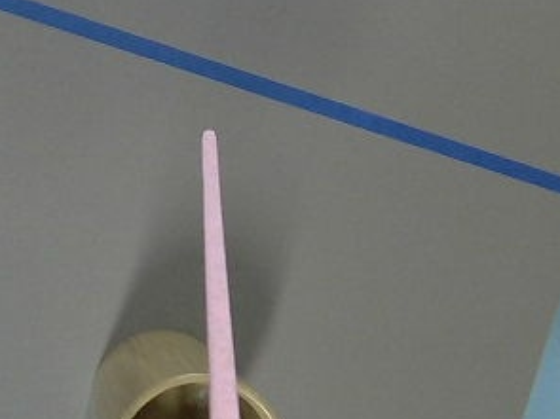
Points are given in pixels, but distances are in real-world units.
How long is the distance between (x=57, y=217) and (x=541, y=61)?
30.1cm

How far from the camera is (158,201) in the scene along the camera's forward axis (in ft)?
1.616

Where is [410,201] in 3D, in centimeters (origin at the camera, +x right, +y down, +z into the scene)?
(7.6, -0.4, 53.5)

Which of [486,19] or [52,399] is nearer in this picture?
[52,399]

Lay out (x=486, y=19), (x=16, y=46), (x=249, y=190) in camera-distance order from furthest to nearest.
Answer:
1. (x=486, y=19)
2. (x=249, y=190)
3. (x=16, y=46)

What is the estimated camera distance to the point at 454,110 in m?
0.540

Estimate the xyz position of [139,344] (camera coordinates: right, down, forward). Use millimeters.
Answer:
(-76, 73, 469)

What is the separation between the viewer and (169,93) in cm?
49.3

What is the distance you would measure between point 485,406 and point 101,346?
0.784 ft

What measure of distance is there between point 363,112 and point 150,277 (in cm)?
15.6

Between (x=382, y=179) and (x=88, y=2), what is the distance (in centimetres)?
19.6

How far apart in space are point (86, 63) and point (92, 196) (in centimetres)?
7.3

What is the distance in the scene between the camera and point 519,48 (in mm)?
551

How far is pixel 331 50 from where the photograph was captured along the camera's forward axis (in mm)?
518

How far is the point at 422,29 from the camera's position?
1.748 ft

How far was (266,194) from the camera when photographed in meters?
0.510

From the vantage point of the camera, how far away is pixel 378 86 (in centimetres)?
52.7

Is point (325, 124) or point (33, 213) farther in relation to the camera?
point (325, 124)

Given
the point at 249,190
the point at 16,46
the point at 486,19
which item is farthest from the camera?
the point at 486,19

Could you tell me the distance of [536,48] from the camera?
1.817 feet

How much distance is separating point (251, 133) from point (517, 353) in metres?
0.214

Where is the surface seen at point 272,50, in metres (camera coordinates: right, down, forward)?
(-0.005, -0.090, 0.508)
